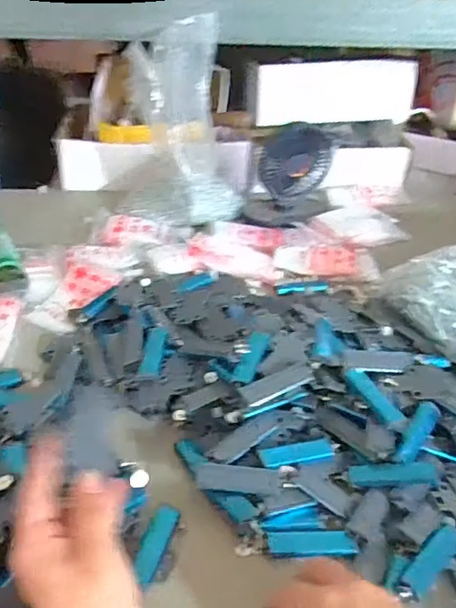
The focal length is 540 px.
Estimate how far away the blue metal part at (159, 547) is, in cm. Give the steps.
Opposite edges: (172, 507), (138, 583)
True size ≈ 7.2 cm
Size in the image = √((172 − 138)² + (583 − 507)²) = 83 px
Distance = focal length × true size / size in the image = 540 × 7.2 / 83 = 46.8 cm
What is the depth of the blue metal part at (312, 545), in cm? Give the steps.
Opposite edges: (266, 544), (357, 544)
True size ≈ 7.8 cm
Size in the image = 357 − 266 = 91 px
Distance = focal length × true size / size in the image = 540 × 7.8 / 91 = 46.3 cm
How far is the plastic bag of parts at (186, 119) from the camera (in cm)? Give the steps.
Opposite edges: (165, 26), (192, 227)
True size ≈ 31.4 cm
Size in the image = √((192 − 165)² + (227 − 26)²) = 203 px
Distance = focal length × true size / size in the image = 540 × 31.4 / 203 = 83.5 cm
